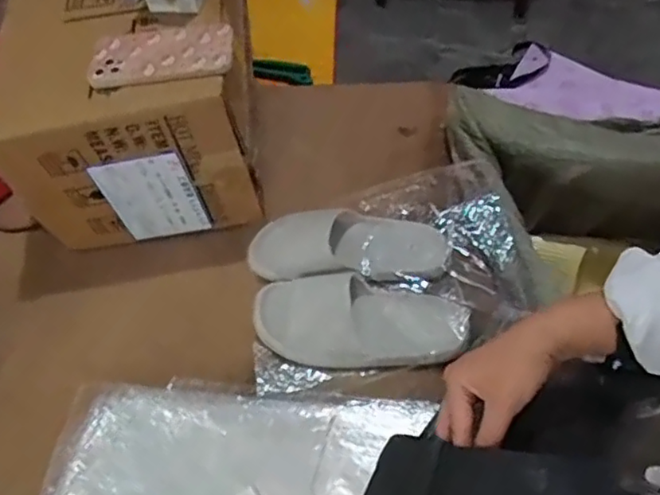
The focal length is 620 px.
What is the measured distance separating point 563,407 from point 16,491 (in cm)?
58.7

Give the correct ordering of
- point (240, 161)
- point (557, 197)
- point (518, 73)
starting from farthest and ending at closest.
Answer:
point (518, 73)
point (557, 197)
point (240, 161)

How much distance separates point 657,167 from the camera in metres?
0.75

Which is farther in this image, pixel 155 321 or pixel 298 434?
pixel 155 321

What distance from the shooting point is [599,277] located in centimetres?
87.2

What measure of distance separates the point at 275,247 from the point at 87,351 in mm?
259

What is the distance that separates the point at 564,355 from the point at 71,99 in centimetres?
56.1

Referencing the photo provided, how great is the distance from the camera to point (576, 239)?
2.801ft

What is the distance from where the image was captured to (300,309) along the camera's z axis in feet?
2.35

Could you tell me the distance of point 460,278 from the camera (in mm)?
686

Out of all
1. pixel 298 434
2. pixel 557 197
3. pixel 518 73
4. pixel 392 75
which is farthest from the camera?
pixel 392 75

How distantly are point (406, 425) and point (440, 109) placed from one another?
0.44 metres

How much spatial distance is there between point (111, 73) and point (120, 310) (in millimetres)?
284

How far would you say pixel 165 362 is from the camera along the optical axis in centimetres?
76.8

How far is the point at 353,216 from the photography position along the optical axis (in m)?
0.81

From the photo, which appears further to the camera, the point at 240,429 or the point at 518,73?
the point at 518,73

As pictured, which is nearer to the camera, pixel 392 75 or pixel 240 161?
pixel 240 161

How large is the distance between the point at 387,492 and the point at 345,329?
0.802ft

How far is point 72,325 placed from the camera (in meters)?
0.76

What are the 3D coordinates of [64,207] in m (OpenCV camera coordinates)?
(-0.320, -0.049, 0.757)

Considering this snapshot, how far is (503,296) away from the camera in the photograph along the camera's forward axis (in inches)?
26.43

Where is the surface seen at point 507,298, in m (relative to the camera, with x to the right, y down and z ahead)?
(0.195, 0.056, 0.670)

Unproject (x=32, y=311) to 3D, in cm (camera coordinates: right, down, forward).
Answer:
(-35.9, 7.7, 75.7)
